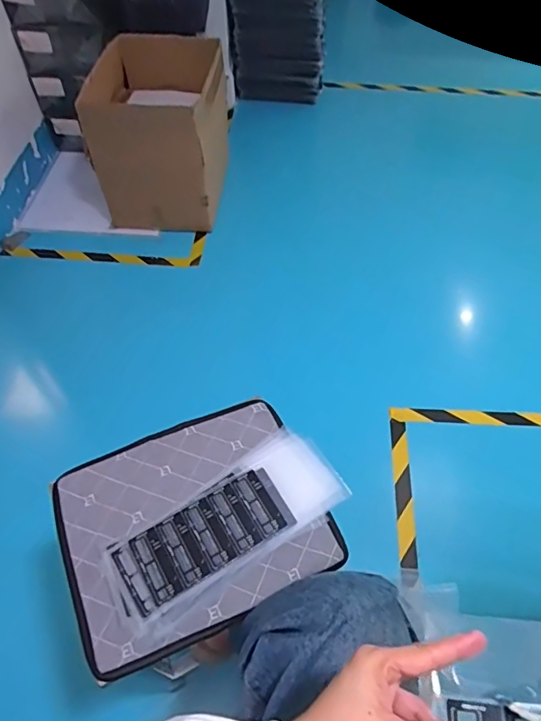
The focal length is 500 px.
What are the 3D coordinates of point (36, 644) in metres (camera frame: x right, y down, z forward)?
(-0.727, 0.882, 1.561)

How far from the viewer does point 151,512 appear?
2.201 feet

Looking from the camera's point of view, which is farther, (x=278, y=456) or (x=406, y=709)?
(x=278, y=456)

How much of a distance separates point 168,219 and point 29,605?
1304 mm

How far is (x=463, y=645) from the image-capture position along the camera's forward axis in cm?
34.2

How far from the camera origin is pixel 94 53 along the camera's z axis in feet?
5.59

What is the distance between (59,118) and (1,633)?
1.78 metres

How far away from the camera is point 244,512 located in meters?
0.65

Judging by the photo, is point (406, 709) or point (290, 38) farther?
point (290, 38)

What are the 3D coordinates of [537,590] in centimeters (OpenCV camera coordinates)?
(56.7, 48.8, 106.8)

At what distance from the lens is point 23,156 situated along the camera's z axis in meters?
1.77

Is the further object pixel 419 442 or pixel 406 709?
pixel 419 442

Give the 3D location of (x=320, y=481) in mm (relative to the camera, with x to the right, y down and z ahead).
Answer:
(67, 163, 675)

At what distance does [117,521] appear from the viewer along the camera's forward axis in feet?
2.18

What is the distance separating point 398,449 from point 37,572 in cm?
124.5

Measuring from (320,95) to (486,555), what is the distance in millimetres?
1871

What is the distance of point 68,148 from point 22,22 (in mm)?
441

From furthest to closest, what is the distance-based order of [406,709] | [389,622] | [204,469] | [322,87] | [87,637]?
[322,87] → [204,469] → [87,637] → [389,622] → [406,709]

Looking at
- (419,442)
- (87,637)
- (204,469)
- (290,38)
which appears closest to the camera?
(87,637)

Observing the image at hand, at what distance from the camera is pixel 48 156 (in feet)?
6.32

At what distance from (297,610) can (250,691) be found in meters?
0.08

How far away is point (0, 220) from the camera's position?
170.7 centimetres

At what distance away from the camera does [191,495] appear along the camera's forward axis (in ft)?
2.20
